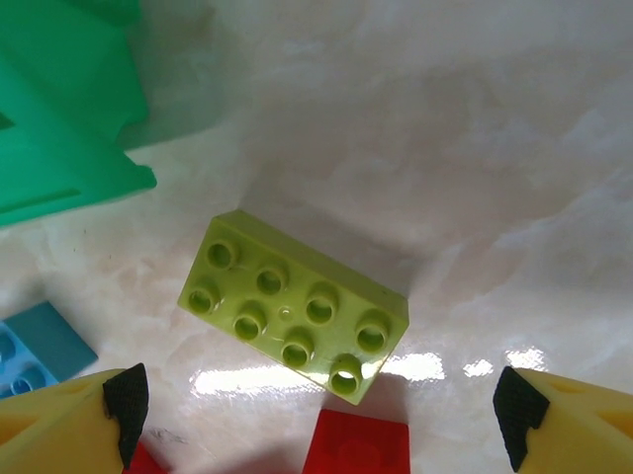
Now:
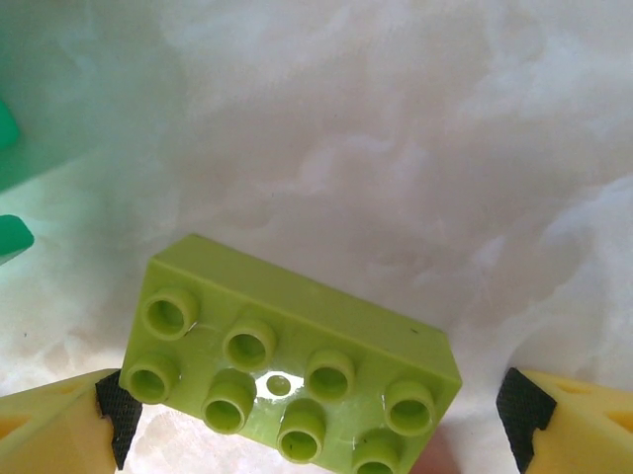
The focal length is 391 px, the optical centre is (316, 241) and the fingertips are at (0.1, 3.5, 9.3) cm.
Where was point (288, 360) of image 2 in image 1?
[294, 294]
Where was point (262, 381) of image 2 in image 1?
[276, 308]
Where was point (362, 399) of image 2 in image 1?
[340, 329]
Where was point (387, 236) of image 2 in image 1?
[382, 230]
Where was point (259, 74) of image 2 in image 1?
[316, 106]
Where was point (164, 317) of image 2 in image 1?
[216, 258]
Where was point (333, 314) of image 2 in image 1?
[330, 271]
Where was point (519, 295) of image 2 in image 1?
[468, 288]
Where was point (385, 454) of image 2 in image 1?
[352, 369]
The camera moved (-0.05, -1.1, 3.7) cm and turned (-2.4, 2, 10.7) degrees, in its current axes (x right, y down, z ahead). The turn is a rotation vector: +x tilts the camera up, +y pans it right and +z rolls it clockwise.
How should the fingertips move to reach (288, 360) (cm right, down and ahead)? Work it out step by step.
Match in image 1: (294, 294)
Lens distortion: small
Corrected for the turn = (294, 294) rotated by (2.4, -2, -10.7) degrees = (289, 282)
Parallax in y = 282 - 360 = -78 px
Pixels from centre = 282 - 241 = 41 px
Depth = (focal length * move down - pixels from centre * move ahead) / parallax = (391 * (-1.1) - 41 * 3.7) / (-78) = (-430.1 - 151.7) / (-78) = -581.8 / (-78) = 7.5 cm
Right of the camera = (x - centre x) * depth / focal length = (288 - 316) * 7.5 / 391 = -0.5 cm
Down from the camera = (y - centre y) * depth / focal length = (360 - 241) * 7.5 / 391 = 2.3 cm
Offset = (right, down, depth) - fingertips = (-0.5, 2.3, 7.5) - (0.1, 3.5, 9.3) = (-0.6, -1.2, -1.8) cm
Would the fingertips close on that exact spot? no
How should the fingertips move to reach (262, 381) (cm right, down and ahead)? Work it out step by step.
Match in image 1: (276, 308)
Lens distortion: small
Corrected for the turn = (276, 308) rotated by (2.4, -2, -10.7) degrees = (274, 299)
Parallax in y = 299 - 381 = -82 px
Pixels from centre = 299 - 241 = 58 px
Depth = (focal length * move down - pixels from centre * move ahead) / parallax = (391 * (-1.1) - 58 * 3.7) / (-82) = (-430.1 - 214.6) / (-82) = -644.7 / (-82) = 7.9 cm
Right of the camera = (x - centre x) * depth / focal length = (262 - 316) * 7.9 / 391 = -1.1 cm
Down from the camera = (y - centre y) * depth / focal length = (381 - 241) * 7.9 / 391 = 2.8 cm
Offset = (right, down, depth) - fingertips = (-1.1, 2.8, 7.9) - (0.1, 3.5, 9.3) = (-1.2, -0.7, -1.4) cm
Would the fingertips close on that exact spot? maybe
